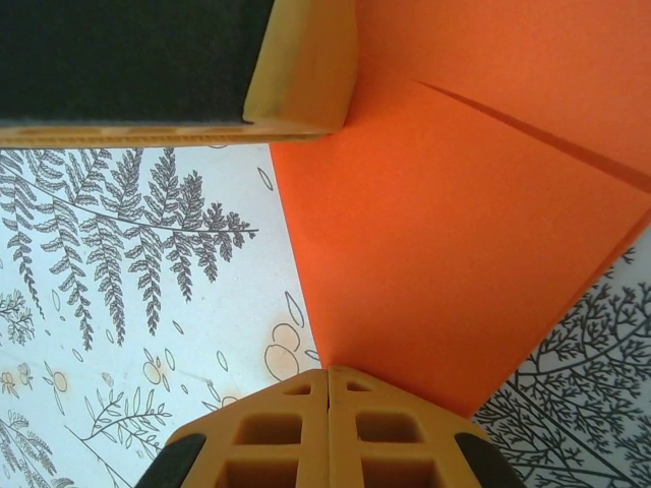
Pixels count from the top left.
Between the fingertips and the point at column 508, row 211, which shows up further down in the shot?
the fingertips
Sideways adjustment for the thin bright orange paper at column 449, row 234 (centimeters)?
right by 2.3 cm
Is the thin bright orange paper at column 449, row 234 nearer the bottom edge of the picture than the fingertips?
no
